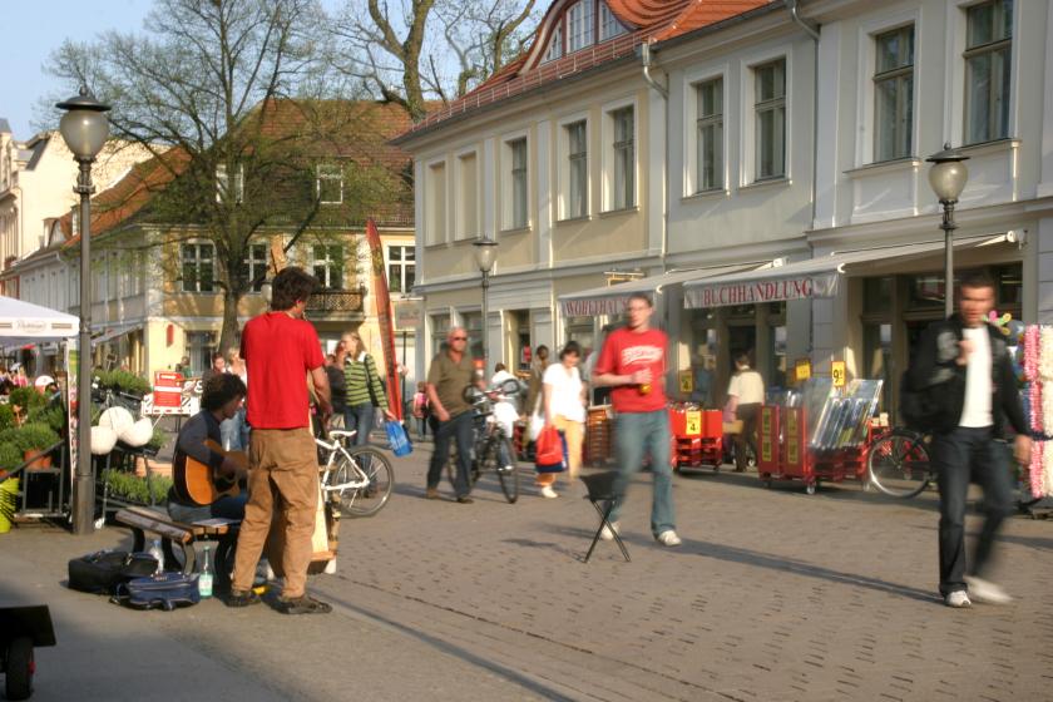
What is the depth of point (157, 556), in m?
8.844
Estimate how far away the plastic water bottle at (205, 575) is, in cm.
865.6
